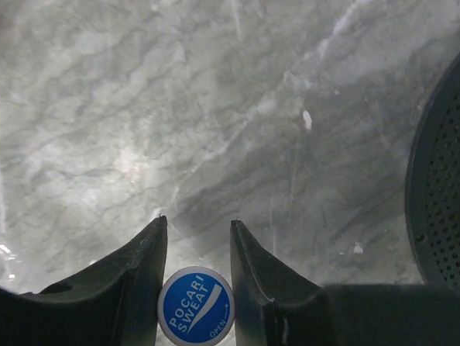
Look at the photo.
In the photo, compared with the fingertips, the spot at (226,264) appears lower.
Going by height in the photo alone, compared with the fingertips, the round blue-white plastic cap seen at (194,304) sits lower.
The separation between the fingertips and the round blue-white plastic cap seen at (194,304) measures 0.037 metres.
